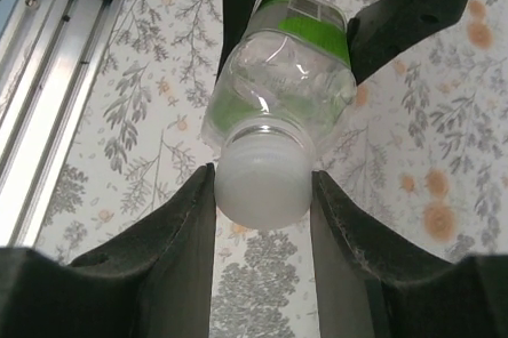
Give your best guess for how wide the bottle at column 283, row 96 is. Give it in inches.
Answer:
2.1 inches
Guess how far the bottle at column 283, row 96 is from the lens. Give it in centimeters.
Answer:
17.7 centimeters
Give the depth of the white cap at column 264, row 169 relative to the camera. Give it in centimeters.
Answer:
14.1 centimeters
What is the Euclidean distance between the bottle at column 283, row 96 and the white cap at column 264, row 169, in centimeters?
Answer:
4.5 centimeters
